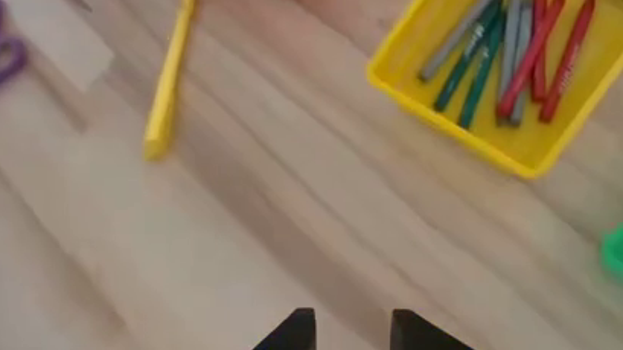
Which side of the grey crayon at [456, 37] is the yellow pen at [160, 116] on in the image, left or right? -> Left.
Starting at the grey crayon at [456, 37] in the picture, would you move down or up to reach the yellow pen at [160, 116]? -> Down.
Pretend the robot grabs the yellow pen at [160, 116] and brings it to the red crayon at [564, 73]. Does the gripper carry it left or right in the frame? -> Right.
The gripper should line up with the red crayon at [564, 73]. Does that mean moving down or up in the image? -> Up.
